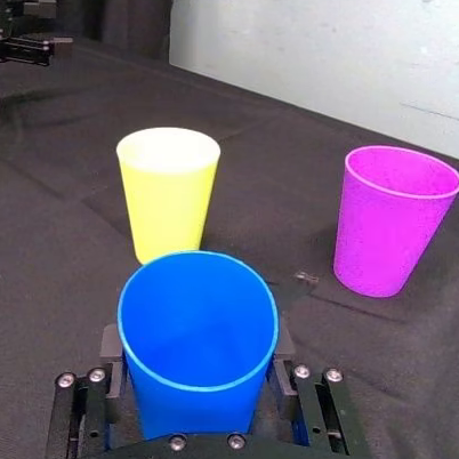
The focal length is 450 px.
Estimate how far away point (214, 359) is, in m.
0.201
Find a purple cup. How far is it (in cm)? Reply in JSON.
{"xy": [379, 224], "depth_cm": 25.3}
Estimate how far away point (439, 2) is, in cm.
64.3
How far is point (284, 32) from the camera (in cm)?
85.2
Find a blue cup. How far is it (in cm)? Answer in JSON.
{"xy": [196, 315], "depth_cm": 19.1}
